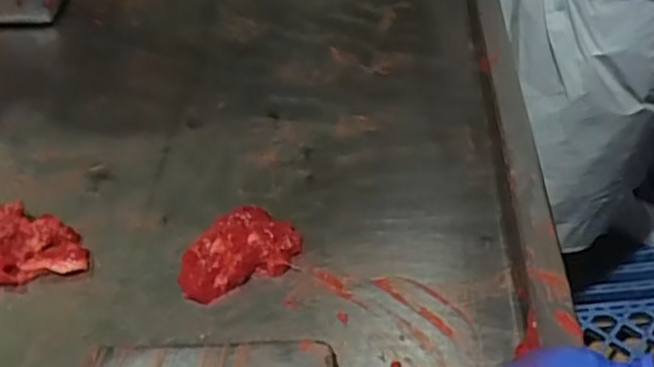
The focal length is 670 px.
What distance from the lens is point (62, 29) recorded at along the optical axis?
1070 mm

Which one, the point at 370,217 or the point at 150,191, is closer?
the point at 370,217

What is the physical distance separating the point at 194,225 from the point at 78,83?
0.344 m

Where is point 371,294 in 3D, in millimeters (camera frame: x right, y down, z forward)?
(43, 107, 651)

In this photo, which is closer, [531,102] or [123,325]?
[123,325]

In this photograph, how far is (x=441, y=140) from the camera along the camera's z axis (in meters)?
0.767

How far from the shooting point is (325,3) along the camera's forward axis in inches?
38.65

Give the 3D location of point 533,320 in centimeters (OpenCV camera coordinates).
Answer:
(17.4, 11.5, 56.5)

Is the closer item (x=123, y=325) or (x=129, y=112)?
(x=123, y=325)

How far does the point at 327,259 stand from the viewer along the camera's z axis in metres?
0.687

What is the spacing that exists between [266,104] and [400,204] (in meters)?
0.242

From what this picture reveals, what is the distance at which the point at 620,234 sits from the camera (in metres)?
1.300

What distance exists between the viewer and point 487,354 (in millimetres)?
590

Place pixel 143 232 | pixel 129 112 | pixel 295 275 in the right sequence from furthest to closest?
pixel 129 112
pixel 143 232
pixel 295 275

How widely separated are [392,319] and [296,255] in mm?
123

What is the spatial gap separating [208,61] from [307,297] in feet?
1.443

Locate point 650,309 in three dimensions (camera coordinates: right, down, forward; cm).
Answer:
(60.0, 23.5, 124.7)

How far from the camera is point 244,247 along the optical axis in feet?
2.238

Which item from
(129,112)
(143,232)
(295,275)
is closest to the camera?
(295,275)

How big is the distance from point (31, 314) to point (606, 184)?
2.608 ft

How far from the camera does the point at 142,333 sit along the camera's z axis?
26.66 inches

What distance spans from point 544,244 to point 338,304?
20.0 centimetres

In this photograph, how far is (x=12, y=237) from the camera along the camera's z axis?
75.1 cm
